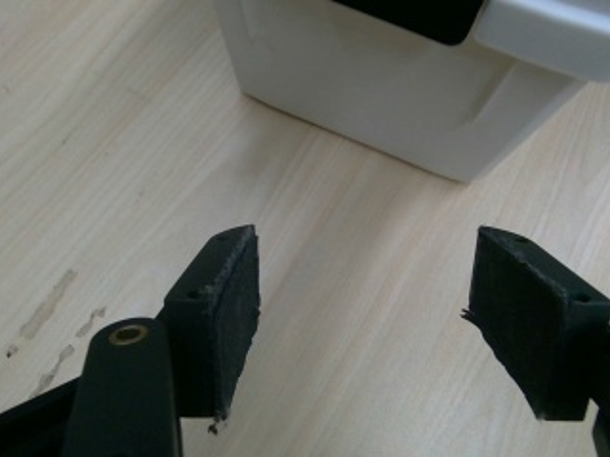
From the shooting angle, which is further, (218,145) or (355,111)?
(218,145)

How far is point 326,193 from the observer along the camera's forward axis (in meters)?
0.238

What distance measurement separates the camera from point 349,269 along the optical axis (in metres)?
0.225

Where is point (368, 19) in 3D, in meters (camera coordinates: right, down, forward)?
(0.023, -0.076, 0.149)

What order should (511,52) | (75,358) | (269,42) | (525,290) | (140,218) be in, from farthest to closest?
(140,218)
(75,358)
(269,42)
(511,52)
(525,290)

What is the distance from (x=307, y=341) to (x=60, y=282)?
13.5cm

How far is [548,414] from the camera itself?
2.87 inches

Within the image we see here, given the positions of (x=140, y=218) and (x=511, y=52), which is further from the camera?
(x=140, y=218)

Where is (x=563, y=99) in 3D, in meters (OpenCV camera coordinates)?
(0.093, -0.046, 0.142)

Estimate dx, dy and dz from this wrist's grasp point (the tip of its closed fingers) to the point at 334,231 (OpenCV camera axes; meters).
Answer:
(0.000, -0.006, 0.119)

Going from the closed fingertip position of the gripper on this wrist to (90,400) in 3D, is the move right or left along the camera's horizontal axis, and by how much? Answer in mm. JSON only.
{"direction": "left", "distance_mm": 44}

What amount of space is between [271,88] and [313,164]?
48 millimetres

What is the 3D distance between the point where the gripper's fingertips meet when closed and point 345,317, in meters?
0.113

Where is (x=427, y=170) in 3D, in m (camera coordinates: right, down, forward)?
(0.071, -0.034, 0.235)

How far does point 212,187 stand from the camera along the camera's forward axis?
240 millimetres

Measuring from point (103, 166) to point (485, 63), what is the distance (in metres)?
0.208

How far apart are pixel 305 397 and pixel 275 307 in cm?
4.7

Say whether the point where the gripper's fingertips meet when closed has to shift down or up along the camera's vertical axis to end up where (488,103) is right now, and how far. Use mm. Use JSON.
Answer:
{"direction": "up", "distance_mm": 57}

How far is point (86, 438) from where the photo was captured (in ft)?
0.163

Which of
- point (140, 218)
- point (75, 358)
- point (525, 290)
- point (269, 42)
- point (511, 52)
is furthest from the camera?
point (140, 218)

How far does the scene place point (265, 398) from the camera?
207 millimetres

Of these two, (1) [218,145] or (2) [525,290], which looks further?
(1) [218,145]

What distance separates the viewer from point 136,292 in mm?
224

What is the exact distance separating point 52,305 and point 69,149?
0.091m

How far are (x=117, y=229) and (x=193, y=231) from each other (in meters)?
0.042

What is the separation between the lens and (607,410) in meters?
0.065

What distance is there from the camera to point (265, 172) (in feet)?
0.795
